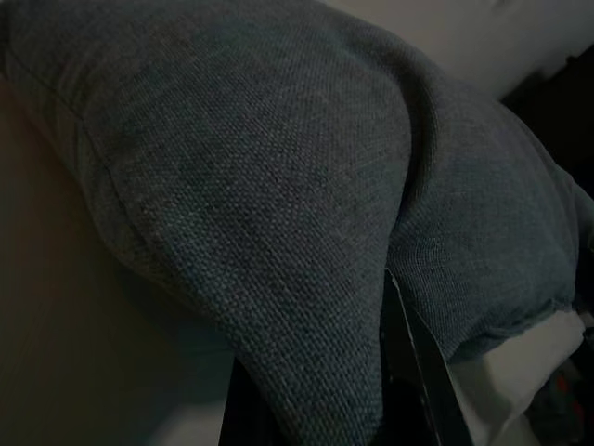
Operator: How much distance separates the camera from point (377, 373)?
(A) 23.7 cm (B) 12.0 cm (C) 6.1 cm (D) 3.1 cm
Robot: C
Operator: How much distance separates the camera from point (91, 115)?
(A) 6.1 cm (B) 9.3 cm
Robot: B
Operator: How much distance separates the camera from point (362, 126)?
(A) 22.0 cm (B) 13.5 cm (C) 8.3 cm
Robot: C
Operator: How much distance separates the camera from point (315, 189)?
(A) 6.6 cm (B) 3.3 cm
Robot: A
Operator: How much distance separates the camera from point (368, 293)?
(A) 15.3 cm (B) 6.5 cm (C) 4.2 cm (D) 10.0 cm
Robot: B
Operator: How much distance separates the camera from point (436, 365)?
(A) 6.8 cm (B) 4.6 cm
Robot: A
